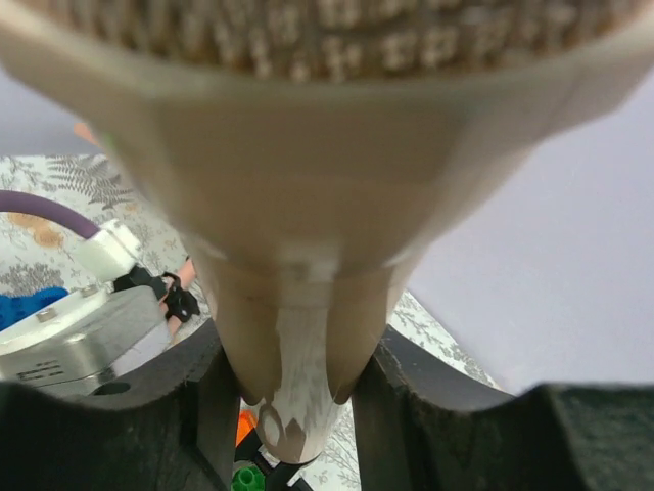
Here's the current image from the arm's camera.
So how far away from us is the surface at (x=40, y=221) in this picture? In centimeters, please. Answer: About 49.7 cm
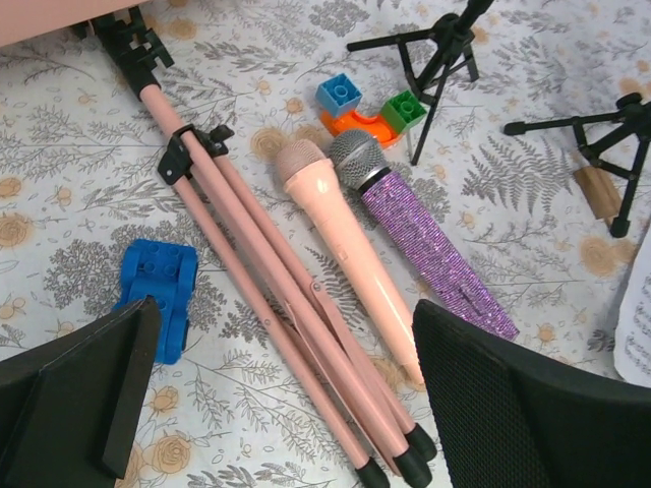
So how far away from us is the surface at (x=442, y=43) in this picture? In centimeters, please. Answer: About 42.2 cm
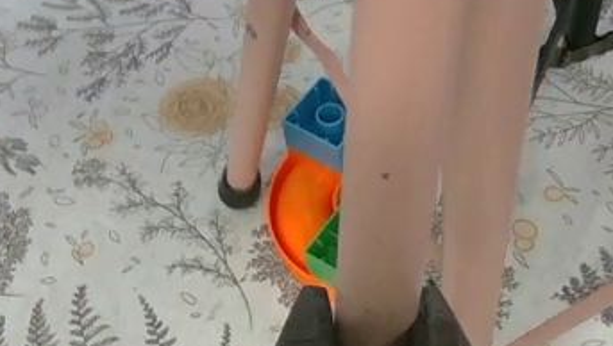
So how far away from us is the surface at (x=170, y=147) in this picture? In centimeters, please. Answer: About 39.7 cm
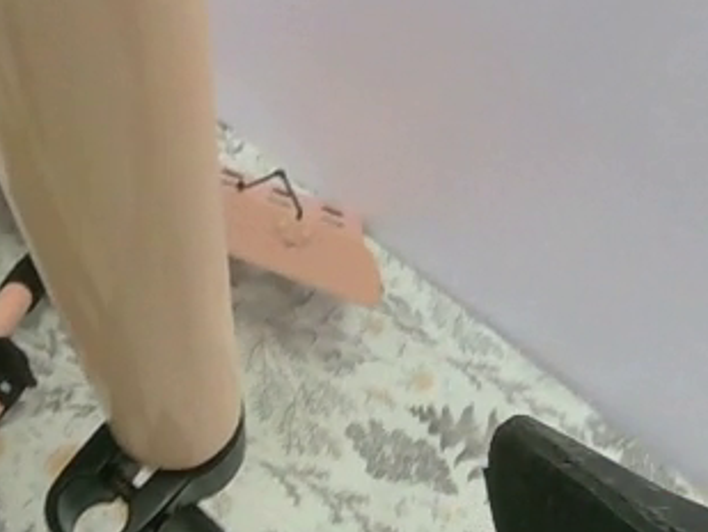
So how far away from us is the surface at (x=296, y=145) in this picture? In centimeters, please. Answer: About 85.7 cm
